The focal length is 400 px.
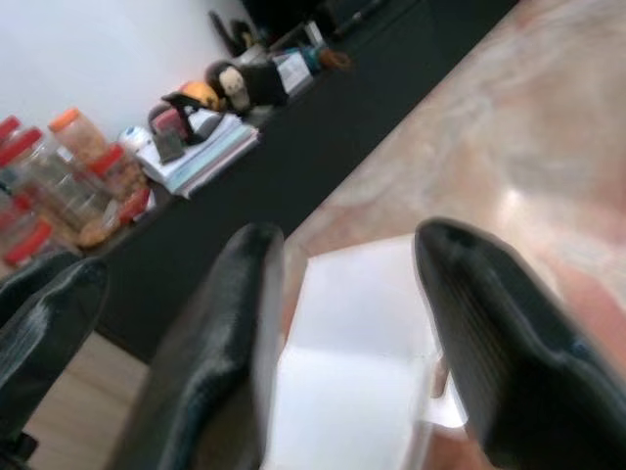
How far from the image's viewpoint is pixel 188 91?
111.0cm

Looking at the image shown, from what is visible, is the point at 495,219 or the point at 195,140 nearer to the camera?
the point at 495,219

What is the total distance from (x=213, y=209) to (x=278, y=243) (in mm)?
863

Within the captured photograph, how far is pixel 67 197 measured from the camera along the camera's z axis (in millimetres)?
861

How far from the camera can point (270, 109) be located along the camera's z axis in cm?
95.0

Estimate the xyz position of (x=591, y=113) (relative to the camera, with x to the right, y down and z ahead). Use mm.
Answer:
(160, -65, 222)

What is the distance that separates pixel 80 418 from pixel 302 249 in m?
0.769

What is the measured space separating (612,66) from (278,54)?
3.009 feet

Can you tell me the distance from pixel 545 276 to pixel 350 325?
0.284 feet

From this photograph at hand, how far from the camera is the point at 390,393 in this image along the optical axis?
14.6 cm

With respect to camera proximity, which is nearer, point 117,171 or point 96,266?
point 96,266

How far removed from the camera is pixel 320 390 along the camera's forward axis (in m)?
0.171

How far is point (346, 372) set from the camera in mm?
166

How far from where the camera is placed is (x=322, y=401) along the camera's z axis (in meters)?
0.166

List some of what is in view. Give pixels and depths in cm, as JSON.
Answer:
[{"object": "box", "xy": [356, 333], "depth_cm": 17.5}]

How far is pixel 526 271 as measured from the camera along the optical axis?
0.221 ft

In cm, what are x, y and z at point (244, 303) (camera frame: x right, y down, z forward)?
(-1.1, 1.2, 6.3)

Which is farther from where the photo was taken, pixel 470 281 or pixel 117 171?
pixel 117 171
